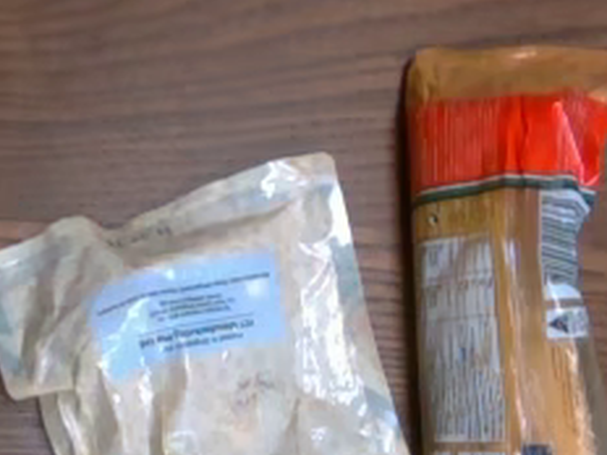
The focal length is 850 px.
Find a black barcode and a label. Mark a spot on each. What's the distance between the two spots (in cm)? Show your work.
Black barcode: pixel (561, 202), depth ≈ 31.0 cm
Label: pixel (200, 307), depth ≈ 30.8 cm
Gap in the image plane ≈ 13.7 cm
Depth gap = 31.0 - 30.8 = 0.2 cm
Straight-line distance = √(gap in the image plane² + depth gap²) = √(13.7² + 0.2²) = 13.7 cm
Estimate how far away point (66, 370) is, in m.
0.301
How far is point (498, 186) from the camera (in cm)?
31.9
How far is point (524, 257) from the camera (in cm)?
31.2
